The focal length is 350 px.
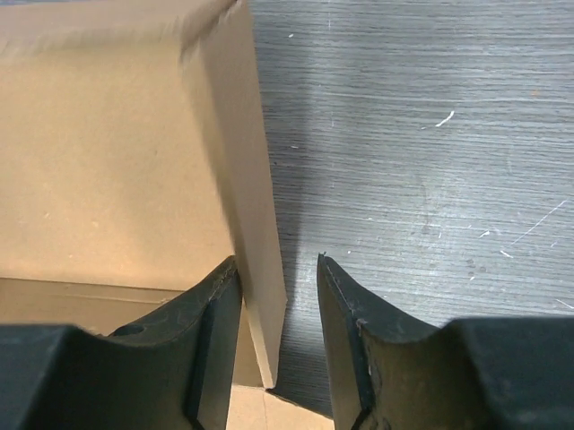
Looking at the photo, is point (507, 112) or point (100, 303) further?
point (100, 303)

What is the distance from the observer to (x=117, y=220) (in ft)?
0.721

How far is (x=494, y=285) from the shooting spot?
0.710ft

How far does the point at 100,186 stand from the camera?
205 millimetres

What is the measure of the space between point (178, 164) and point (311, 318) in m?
0.134

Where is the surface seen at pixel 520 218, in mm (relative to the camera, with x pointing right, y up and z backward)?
(141, 1, -206)

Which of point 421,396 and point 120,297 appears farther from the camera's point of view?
point 120,297

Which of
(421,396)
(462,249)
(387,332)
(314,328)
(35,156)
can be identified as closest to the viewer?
(421,396)

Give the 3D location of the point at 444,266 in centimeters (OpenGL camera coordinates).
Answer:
(10.1, -3.0, -21.9)

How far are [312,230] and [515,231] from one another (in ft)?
0.398

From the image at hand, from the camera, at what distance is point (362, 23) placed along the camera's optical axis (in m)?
0.199

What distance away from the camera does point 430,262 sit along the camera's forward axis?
0.721 ft

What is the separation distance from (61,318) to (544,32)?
337 millimetres

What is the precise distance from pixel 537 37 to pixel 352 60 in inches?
3.86

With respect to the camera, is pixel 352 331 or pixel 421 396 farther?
pixel 352 331

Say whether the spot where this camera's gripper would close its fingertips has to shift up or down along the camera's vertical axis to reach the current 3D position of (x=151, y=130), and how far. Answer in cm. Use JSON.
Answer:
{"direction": "up", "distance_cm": 6.3}

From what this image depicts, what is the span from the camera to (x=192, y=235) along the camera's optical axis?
22.1 centimetres

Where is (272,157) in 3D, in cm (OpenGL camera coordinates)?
(-0.6, 3.9, -22.3)

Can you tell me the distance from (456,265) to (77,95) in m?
0.231

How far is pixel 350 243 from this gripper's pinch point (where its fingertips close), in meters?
0.089

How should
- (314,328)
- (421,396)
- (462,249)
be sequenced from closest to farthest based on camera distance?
(421,396) < (462,249) < (314,328)

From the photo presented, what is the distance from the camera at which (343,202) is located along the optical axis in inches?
8.70

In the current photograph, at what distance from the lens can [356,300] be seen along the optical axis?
0.094 meters

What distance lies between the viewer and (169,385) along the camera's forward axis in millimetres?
56

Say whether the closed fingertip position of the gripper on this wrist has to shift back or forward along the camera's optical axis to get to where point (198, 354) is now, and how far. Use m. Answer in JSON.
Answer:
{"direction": "back", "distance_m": 0.072}

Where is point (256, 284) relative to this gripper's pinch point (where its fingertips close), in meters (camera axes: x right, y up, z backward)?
(-0.009, -0.011, -0.004)

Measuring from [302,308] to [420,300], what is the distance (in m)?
0.077
